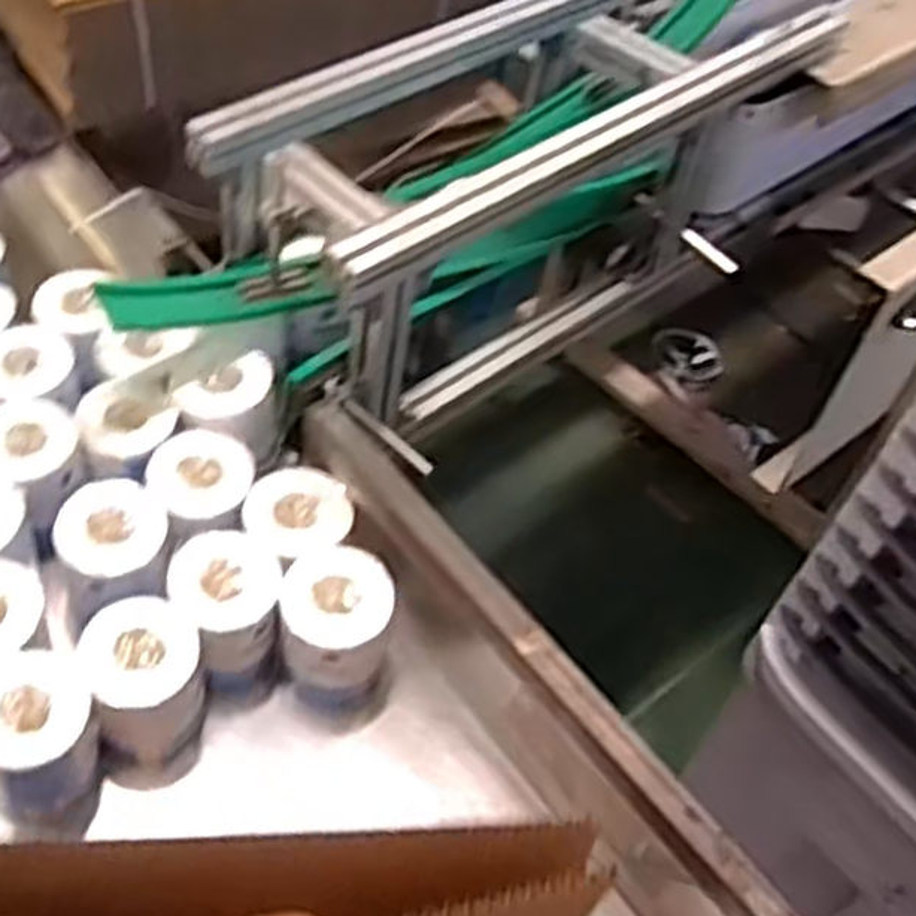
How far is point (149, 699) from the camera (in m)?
0.908
